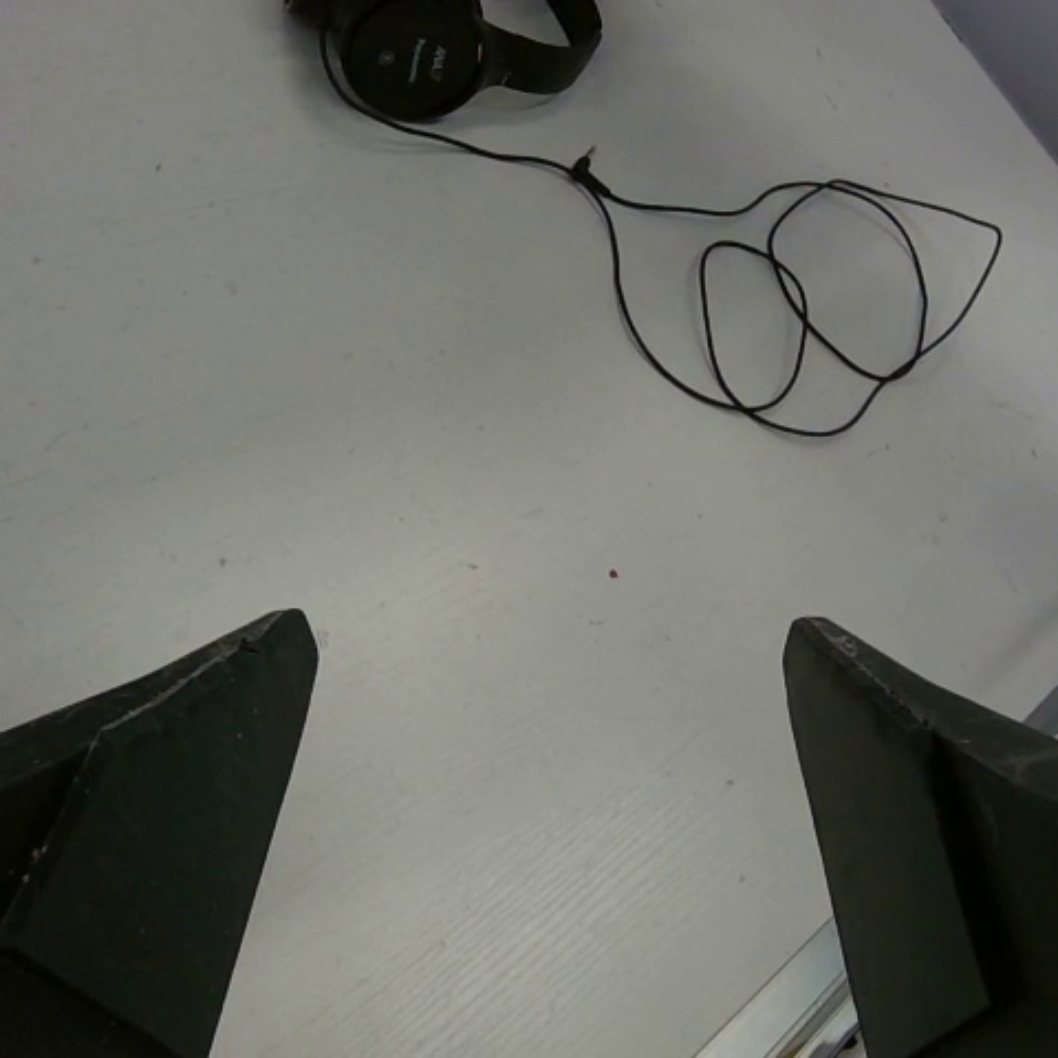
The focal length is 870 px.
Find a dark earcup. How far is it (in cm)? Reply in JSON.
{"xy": [408, 54], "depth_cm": 38.0}
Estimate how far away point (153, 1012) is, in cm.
9.7
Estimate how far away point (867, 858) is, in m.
0.108
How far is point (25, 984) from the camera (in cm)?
7.5
